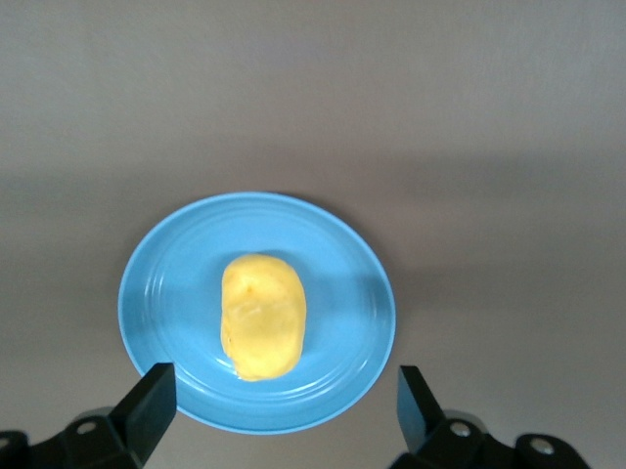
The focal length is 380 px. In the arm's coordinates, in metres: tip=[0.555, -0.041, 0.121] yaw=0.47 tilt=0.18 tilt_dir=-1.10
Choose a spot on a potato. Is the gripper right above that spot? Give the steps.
Potato: at (264, 302)
Where the gripper would land: (297, 284)
Gap right in the image: about -0.021 m
Gap up in the image: about -0.005 m
Image right, in the arm's axes = (cos(yaw), sin(yaw)) = (cos(0.47), sin(0.47)) = (0.892, 0.453)
Image up, in the arm's axes = (-sin(yaw), cos(yaw)) = (-0.453, 0.892)
Move = gap right * image right + gap up * image up = -0.021 * (0.892, 0.453) + (-0.005) * (-0.453, 0.892) = (-0.016, -0.014) m
Target = tip + move = (0.555, -0.041) + (-0.016, -0.014) = (0.539, -0.055) m
Length of the move = sqrt((-0.016)^2 + (-0.014)^2) = 0.021 m
Lined up (within 0.02 m)? 0.021 >= 0.02, so no
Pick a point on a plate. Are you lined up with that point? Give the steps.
Plate: at (170, 288)
Where the gripper would land: (297, 284)
Gap right in the image: about -0.095 m
Gap up in the image: about -0.012 m
Image right, in the arm's axes = (cos(yaw), sin(yaw)) = (cos(0.47), sin(0.47)) = (0.892, 0.453)
Image up, in the arm's axes = (-sin(yaw), cos(yaw)) = (-0.453, 0.892)
Move = gap right * image right + gap up * image up = -0.095 * (0.892, 0.453) + (-0.012) * (-0.453, 0.892) = (-0.079, -0.054) m
Target = tip + move = (0.555, -0.041) + (-0.079, -0.054) = (0.476, -0.095) m
Length of the move = sqrt((-0.079)^2 + (-0.054)^2) = 0.096 m
Lined up (within 0.02 m)? 0.096 >= 0.02, so no
